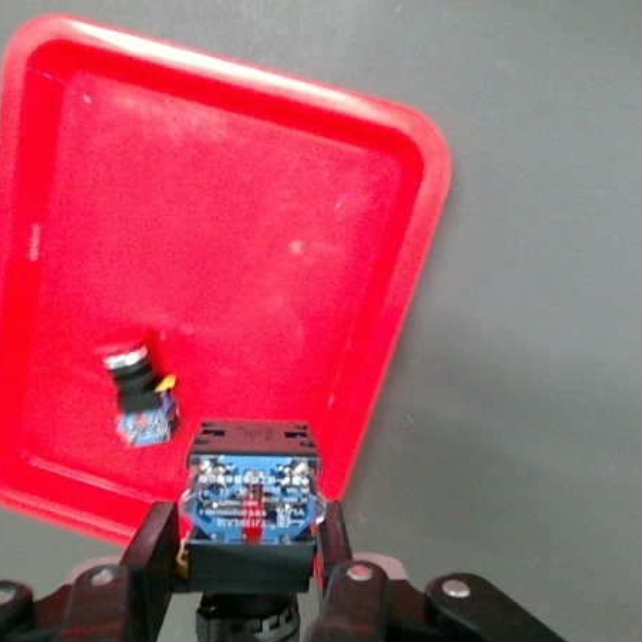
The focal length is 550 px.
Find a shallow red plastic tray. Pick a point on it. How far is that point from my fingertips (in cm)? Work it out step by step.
Where the fingertips would meet: pixel (246, 555), depth ≈ 16.4 cm
Shallow red plastic tray: pixel (235, 212), depth ≈ 35.2 cm
Forward = object depth − fingertip depth = 35.2 − 16.4 = 18.8 cm
Right of the fingertips ≈ -1.9 cm
Down from the fingertips ≈ -14.8 cm
Distance = √(forward² + right² + down²) = √(18.8² + (-1.9)² + (-14.8)²) = 24.0 cm
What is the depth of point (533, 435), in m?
0.371
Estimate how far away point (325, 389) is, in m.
0.379
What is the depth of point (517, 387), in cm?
36.3
